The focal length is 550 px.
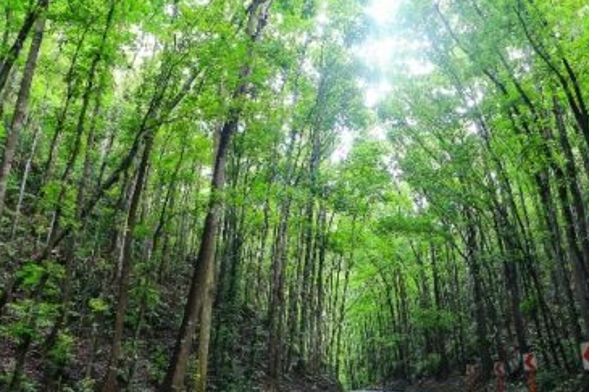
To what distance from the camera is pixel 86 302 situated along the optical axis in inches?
771

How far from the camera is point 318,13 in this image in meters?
22.1

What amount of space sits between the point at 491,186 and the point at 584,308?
6.27 meters

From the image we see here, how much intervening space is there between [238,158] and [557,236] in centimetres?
1241

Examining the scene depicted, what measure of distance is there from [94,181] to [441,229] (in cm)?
1653

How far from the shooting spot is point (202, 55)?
14382 millimetres

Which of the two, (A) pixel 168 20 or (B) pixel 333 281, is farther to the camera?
(B) pixel 333 281

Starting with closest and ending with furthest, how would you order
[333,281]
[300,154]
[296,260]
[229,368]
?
[229,368] → [300,154] → [296,260] → [333,281]

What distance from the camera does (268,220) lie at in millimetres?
20776

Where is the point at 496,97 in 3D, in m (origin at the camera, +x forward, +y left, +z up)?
(15.85, -5.95, 2.87)

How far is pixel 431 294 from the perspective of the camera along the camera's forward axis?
43.5m

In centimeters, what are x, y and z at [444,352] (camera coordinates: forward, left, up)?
(3611, -1030, -1071)

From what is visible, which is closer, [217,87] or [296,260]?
[217,87]

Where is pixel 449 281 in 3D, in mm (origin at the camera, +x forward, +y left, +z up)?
(35956, -10517, -5796)

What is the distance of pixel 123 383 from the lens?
17.7 meters

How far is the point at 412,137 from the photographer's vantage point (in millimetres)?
23545

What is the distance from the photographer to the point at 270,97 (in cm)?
1848

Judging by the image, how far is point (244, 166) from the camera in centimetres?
2513

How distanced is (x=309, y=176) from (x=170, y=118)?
1131cm

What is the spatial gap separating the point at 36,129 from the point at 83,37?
1225cm

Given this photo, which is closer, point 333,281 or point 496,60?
point 496,60

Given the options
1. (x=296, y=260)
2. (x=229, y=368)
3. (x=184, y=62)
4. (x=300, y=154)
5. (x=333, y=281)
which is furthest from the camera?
(x=333, y=281)

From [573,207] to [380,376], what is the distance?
48.2 m
